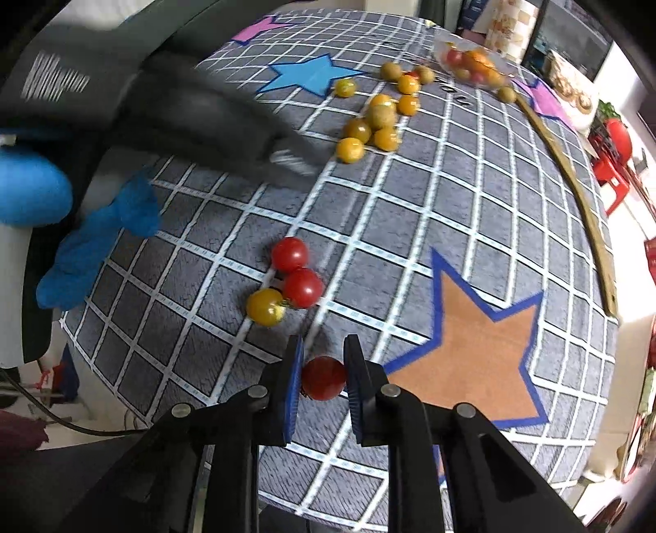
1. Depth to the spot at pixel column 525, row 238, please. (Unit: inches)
It's 6 inches away.
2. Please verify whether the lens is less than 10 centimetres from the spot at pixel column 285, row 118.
No
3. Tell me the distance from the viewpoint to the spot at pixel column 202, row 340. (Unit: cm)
14 centimetres from the camera.
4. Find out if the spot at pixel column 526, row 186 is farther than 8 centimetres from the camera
Yes
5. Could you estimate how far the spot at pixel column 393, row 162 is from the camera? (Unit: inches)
Estimated at 7 inches.
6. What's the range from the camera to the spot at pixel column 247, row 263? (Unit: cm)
It's roughly 16 centimetres from the lens.
